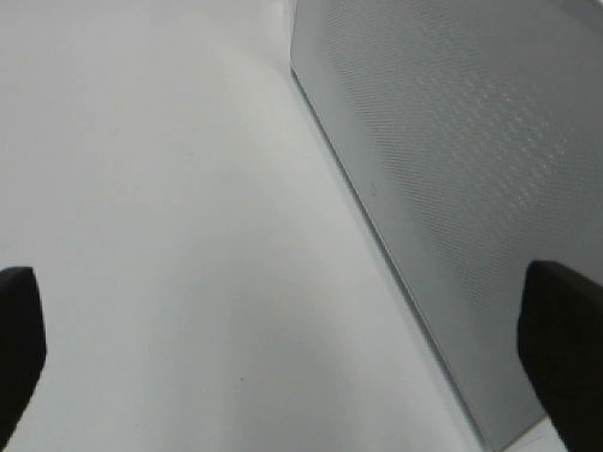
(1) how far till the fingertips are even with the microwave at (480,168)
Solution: About 0.173 m
